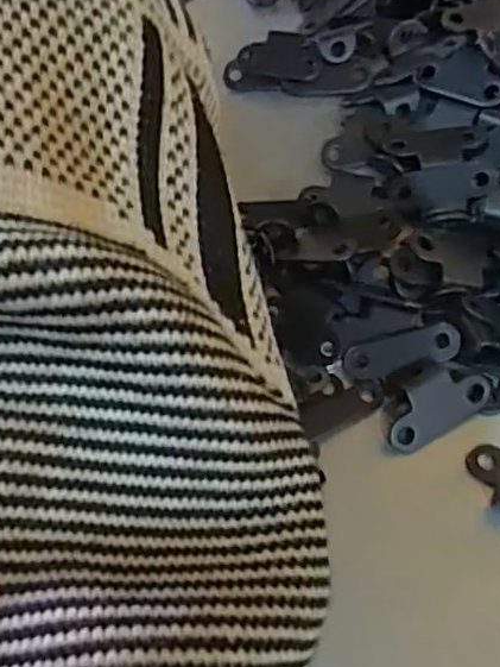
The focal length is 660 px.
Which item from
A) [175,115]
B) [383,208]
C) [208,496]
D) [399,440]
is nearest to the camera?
[208,496]

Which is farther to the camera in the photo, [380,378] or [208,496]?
[380,378]

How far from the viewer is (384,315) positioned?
188 millimetres

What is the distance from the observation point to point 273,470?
0.327 feet

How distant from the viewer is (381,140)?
224 mm

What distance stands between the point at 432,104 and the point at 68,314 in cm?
17.8

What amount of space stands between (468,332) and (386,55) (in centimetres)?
11.6

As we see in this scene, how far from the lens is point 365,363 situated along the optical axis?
184 mm

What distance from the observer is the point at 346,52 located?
0.799ft

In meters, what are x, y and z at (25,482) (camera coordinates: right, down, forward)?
(-0.030, 0.020, 0.084)

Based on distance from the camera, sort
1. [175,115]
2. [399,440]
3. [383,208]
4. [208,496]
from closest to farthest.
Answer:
1. [208,496]
2. [175,115]
3. [399,440]
4. [383,208]

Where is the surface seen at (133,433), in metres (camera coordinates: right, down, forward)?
(-0.017, 0.015, 0.092)

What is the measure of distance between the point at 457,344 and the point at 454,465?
1.24 inches

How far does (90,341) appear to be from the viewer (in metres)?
0.09

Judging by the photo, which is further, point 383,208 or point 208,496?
point 383,208

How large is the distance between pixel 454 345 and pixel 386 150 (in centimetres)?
7.2

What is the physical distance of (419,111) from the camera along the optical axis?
0.23m

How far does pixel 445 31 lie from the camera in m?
0.24

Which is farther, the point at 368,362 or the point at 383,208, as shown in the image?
the point at 383,208

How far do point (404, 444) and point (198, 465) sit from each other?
0.301 feet

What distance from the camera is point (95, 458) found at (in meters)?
0.09

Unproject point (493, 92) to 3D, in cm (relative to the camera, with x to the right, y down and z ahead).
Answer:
(7.2, -7.0, 22.6)

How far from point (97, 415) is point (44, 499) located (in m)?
0.01
